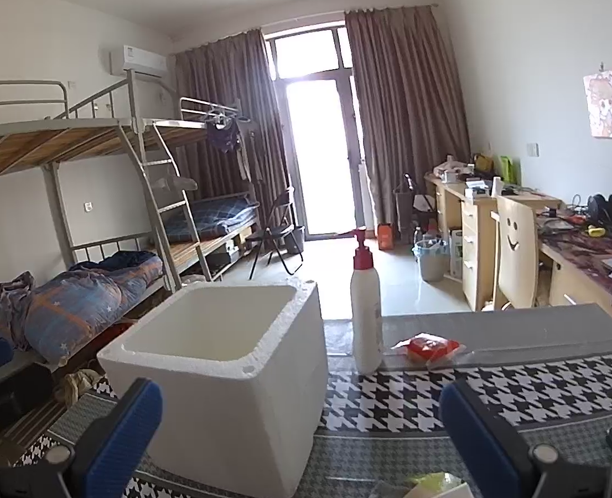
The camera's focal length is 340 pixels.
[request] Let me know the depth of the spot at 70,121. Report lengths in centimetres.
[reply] 134.2 centimetres
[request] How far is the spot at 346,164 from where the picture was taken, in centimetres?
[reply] 392.0 centimetres
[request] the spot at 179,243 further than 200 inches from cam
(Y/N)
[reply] N
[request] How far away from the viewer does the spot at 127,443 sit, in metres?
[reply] 0.074 metres
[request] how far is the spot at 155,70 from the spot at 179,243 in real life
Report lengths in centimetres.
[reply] 219.1 centimetres
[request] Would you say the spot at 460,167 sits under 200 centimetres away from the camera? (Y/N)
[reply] N
